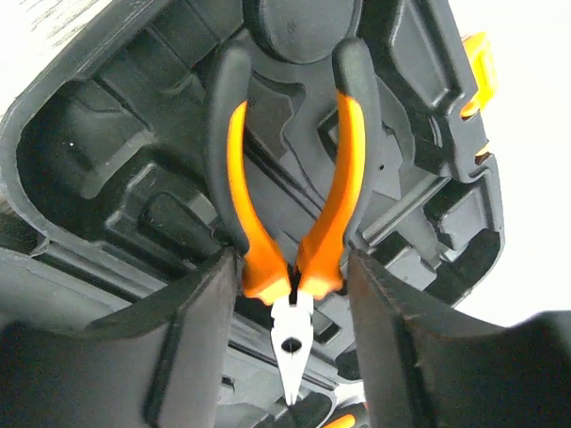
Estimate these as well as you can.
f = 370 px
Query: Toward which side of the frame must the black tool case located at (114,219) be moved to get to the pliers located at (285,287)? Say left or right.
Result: Right.
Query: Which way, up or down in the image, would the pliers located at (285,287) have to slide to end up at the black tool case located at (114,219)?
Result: Up.
